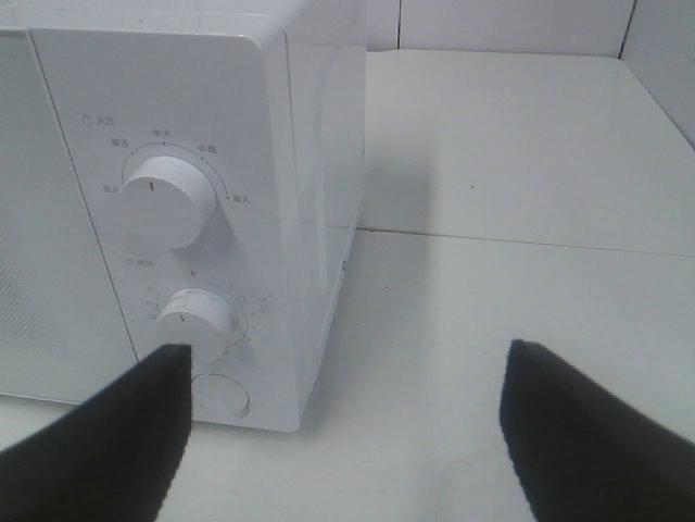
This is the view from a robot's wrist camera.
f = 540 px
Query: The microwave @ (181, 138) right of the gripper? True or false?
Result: false
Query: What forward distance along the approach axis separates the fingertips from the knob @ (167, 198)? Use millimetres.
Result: 115 millimetres
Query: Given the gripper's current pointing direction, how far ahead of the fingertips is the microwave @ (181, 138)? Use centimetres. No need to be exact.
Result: 13 centimetres
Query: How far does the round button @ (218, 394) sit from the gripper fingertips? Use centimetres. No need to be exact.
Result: 22 centimetres
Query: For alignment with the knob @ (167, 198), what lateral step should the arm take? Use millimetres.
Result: left: 72 millimetres
